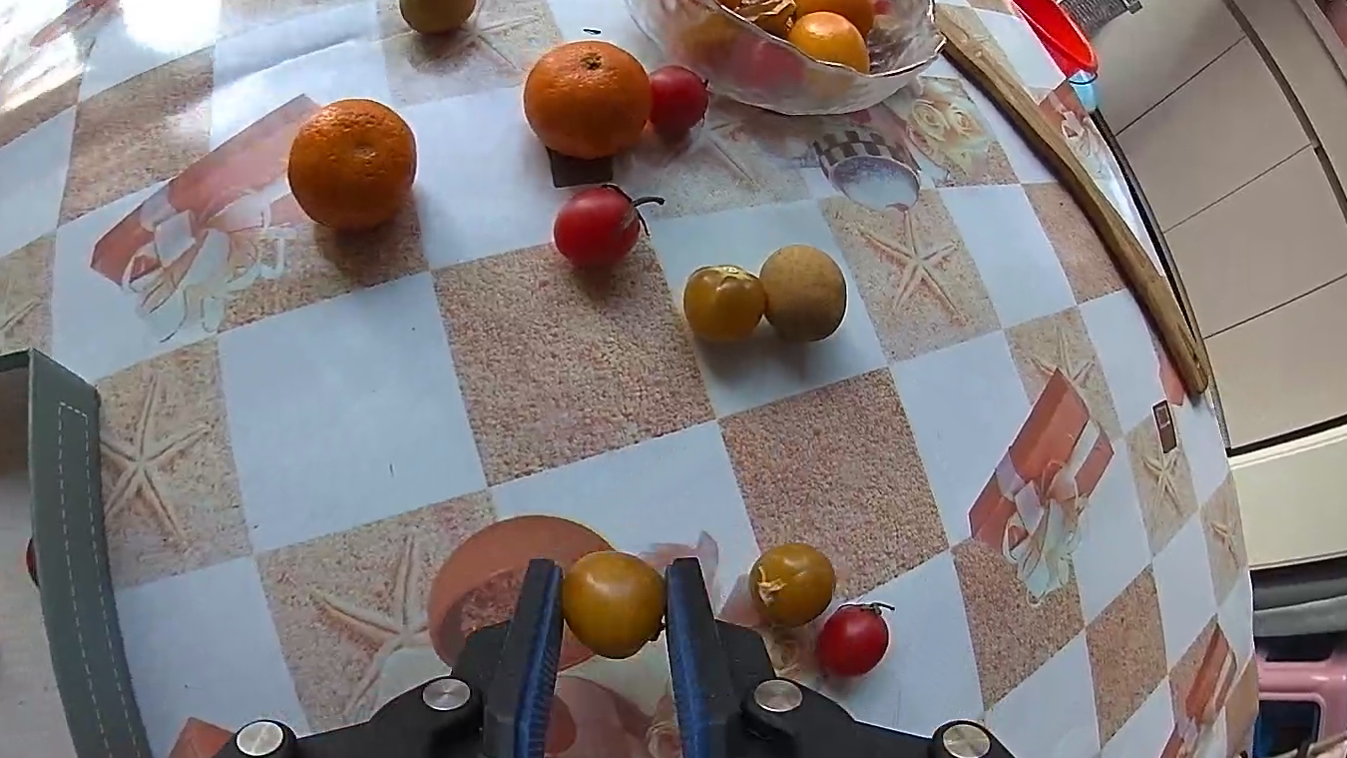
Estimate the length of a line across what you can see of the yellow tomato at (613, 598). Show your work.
True size ≈ 2.1 cm
Edge pixels: (600, 655), (624, 552)
Size in pixels = sqrt((624 - 600)^2 + (655 - 552)^2) = 106 px
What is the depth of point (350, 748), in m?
0.07
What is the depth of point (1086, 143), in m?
0.25
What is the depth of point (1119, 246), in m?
0.23
